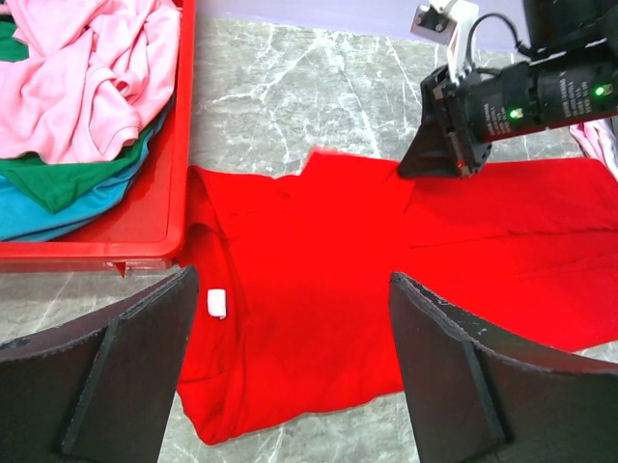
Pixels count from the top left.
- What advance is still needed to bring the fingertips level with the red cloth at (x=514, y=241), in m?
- 0.22 metres
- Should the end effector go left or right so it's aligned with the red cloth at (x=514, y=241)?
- right
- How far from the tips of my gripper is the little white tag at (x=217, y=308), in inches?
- 9 inches
